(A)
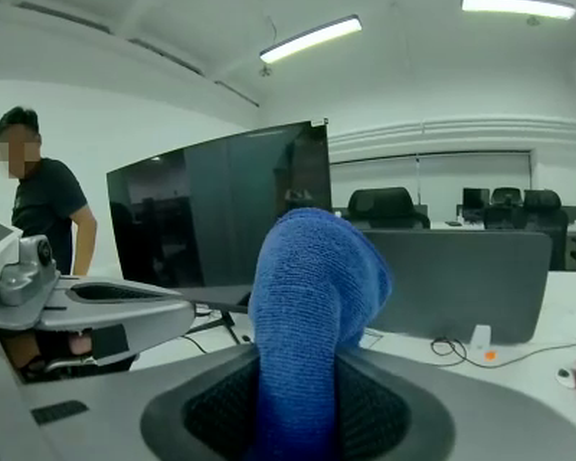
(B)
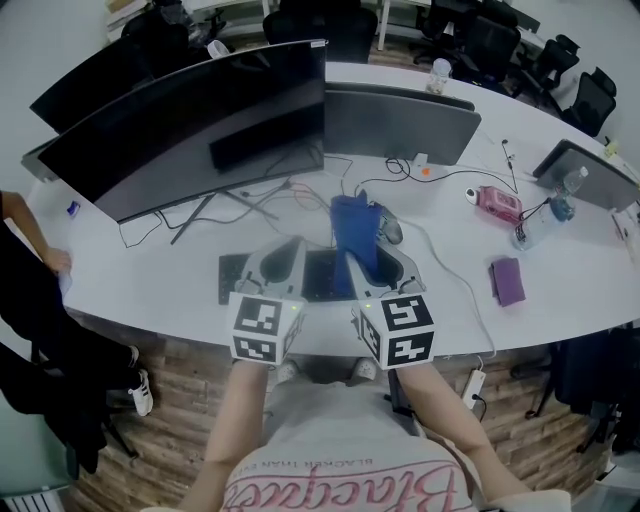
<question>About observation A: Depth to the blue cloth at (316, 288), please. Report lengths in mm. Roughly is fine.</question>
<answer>Somewhere near 97 mm.</answer>
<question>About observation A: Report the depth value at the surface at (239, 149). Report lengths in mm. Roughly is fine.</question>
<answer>It's about 390 mm away.</answer>
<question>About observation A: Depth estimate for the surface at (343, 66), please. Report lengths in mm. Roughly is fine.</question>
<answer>It's 2928 mm away.</answer>
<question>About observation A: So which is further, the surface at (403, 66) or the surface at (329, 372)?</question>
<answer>The surface at (403, 66), it's more distant.</answer>
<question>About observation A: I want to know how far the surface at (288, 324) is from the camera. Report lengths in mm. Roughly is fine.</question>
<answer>I'd say 90 mm.</answer>
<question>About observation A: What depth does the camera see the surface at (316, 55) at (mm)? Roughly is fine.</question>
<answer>Estimated at 2754 mm.</answer>
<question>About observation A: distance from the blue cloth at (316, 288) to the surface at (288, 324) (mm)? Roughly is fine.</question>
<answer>My estimate is 20 mm.</answer>
